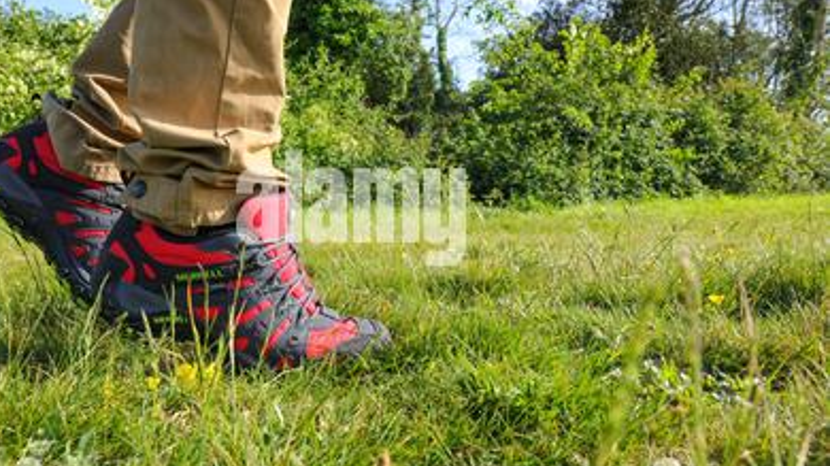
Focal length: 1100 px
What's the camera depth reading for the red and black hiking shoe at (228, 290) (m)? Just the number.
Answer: 1.027
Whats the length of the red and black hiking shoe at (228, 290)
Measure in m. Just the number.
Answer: 0.280
